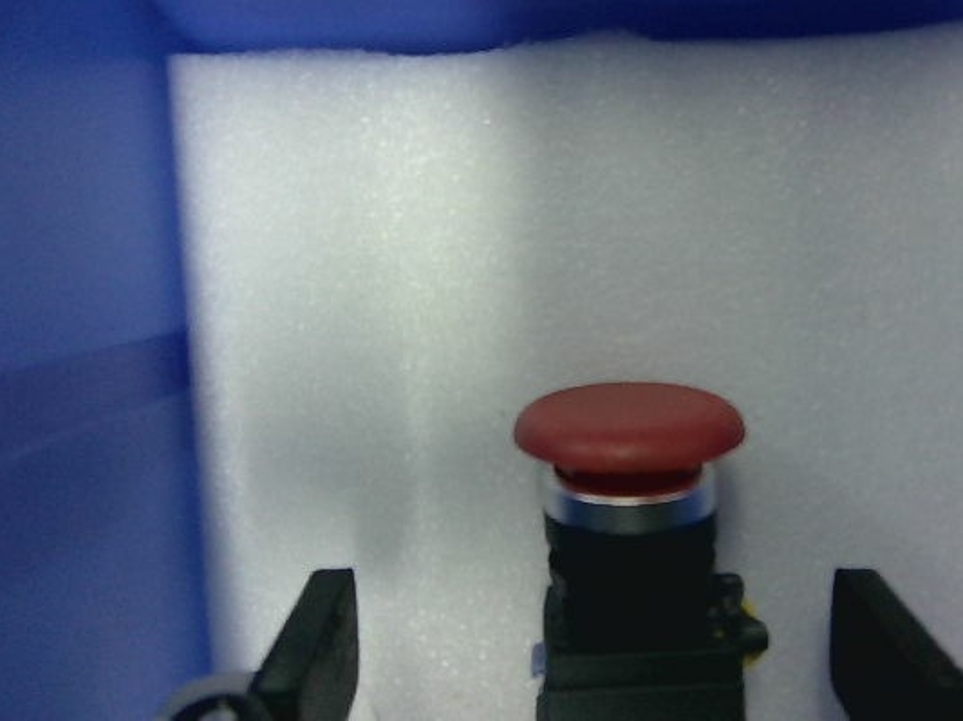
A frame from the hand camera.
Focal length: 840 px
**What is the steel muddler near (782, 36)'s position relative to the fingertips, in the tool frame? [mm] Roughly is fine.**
not found

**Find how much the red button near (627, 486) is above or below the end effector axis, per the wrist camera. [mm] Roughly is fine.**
up: 30 mm

